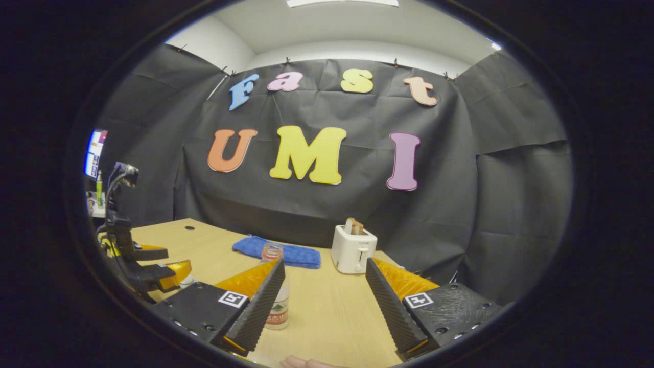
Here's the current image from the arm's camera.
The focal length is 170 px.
How much farther from the camera is the spot at (365, 70) than the spot at (444, 179)?
Answer:
18.3 cm
If I'm looking through this camera, how far away is the spot at (272, 235)?
Answer:
76.0 cm
Depth order question: does the spot at (212, 180) come after the spot at (400, 160) going away from the camera? Return a boolean.
Answer:
True
What's the distance to the spot at (318, 227) from the camera position?
Answer:
72.4 cm
How far away does the spot at (325, 140) sit from the point where this was shot?
Answer:
75.0 cm
